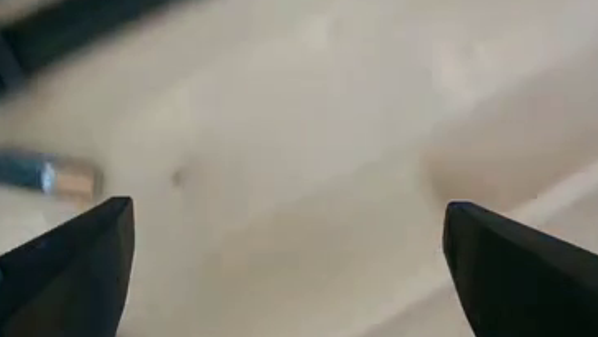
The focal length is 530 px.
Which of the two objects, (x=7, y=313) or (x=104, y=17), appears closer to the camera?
(x=7, y=313)

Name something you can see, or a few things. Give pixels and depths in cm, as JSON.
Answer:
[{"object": "loose battery", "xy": [36, 175], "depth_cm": 19.8}]

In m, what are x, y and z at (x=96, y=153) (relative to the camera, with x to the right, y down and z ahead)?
(-0.086, -0.006, 0.216)

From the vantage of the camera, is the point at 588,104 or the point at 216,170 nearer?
the point at 216,170

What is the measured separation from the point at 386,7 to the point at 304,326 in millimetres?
143

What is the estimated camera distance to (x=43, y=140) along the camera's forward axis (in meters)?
0.21

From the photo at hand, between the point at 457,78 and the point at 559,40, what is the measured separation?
0.168 ft

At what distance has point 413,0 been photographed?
24.2cm

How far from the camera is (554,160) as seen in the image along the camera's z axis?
0.823 ft

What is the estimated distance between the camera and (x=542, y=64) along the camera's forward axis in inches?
9.91

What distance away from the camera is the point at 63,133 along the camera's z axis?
0.21 metres

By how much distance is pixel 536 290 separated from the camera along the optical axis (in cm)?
8.3

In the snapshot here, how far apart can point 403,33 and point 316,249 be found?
0.10 meters

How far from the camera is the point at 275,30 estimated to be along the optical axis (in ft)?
0.76

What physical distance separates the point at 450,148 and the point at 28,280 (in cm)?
20.4

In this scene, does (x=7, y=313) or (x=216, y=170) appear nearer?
(x=7, y=313)

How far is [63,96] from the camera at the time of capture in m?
0.21

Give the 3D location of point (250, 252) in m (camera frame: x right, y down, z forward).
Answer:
(-0.021, 0.035, 0.226)
